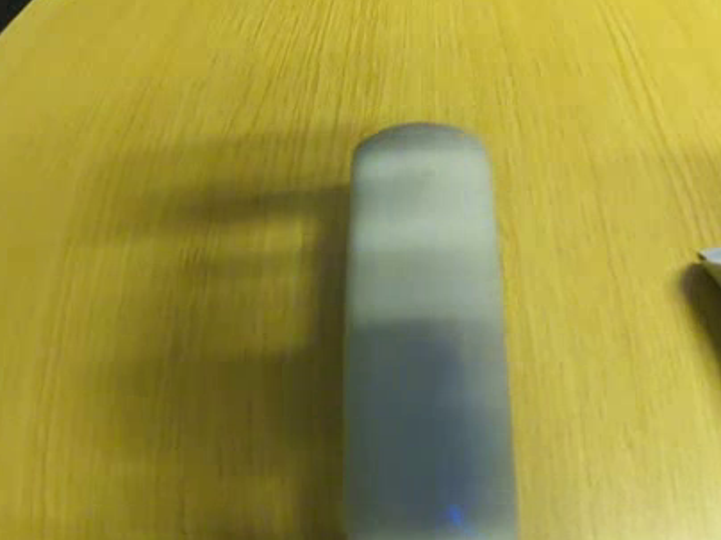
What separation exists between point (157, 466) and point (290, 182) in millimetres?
130

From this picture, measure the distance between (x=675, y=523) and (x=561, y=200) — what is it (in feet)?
0.442

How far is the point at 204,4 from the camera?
0.315m

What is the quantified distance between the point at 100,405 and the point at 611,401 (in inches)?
7.03

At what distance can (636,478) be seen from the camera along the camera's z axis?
149 mm

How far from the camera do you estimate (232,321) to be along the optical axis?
19.8 centimetres

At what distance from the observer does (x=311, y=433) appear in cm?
17.3

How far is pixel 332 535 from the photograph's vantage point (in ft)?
0.511

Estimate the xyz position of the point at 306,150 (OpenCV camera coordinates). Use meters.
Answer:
(-0.023, -0.057, 0.233)

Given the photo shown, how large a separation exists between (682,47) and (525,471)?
0.242 meters

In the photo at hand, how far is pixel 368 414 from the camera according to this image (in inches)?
4.34

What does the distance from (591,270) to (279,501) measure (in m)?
0.137

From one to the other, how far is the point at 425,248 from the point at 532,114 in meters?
0.132

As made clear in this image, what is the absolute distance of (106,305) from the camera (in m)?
0.212

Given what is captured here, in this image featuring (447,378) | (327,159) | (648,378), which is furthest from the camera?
(327,159)

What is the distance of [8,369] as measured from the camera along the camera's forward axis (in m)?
0.205

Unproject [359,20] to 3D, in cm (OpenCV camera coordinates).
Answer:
(-0.5, -15.1, 27.7)

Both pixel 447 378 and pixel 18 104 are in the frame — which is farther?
pixel 18 104

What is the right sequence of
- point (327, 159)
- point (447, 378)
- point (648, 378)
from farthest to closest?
point (327, 159), point (648, 378), point (447, 378)

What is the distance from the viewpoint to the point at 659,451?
0.151 metres

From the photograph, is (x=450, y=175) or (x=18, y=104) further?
(x=18, y=104)

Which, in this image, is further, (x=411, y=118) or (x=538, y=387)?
(x=411, y=118)

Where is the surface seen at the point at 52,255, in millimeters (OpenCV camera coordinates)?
(-139, -13, 232)
